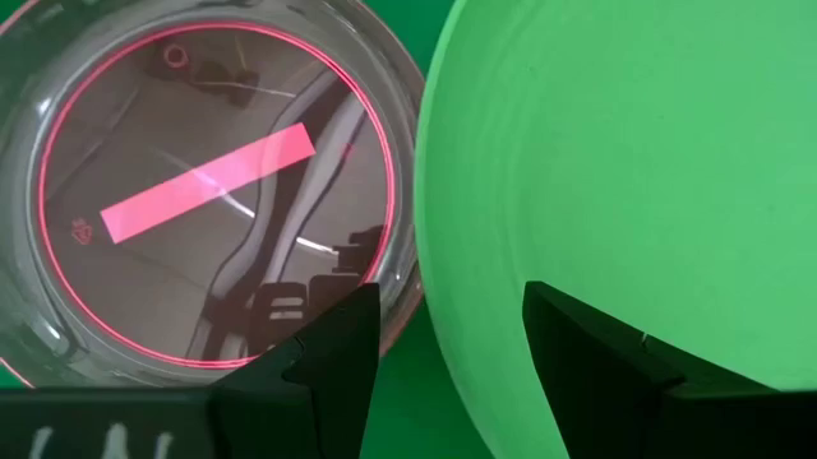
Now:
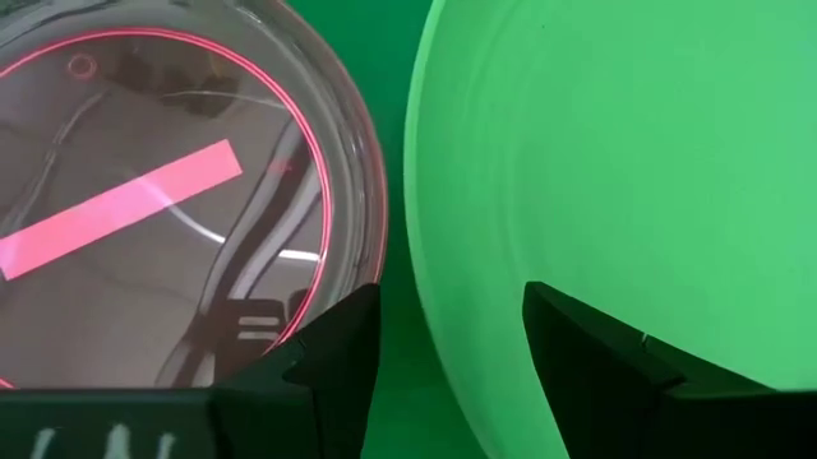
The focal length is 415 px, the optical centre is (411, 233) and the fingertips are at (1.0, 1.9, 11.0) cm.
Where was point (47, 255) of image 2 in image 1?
[145, 223]
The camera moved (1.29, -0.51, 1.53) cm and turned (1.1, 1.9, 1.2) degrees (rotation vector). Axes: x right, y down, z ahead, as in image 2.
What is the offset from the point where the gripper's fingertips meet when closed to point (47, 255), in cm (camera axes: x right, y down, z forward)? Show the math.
Same point in image 1: (145, 223)
Lens distortion: small
Without the rotation = (145, 223) rotated by (-1.1, -1.9, -1.2) degrees = (125, 237)
Parallax in x = 125 - 47 = 78 px
Pixels from centre = 125 - 411 = -286 px
Depth = (focal length · move right - pixels from centre · move ahead) / parallax = (415 · 1.29 - (-286) · 1.53) / 78 = (535.35 - (-437.58)) / 78 = 972.93 / 78 = 12.5 cm
Right of the camera = (x - centre x) · depth / focal length = (47 - 411) · 12.5 / 415 = -11.0 cm
Down from the camera = (y - centre y) · depth / focal length = (255 - 233) · 12.5 / 415 = 0.7 cm
From the fingertips = (right, down, depth) - fingertips = (-11.0, 0.7, 12.5) - (1.0, 1.9, 11.0) = (-12.0, -1.2, 1.5) cm
Would the fingertips close on that exact spot? no
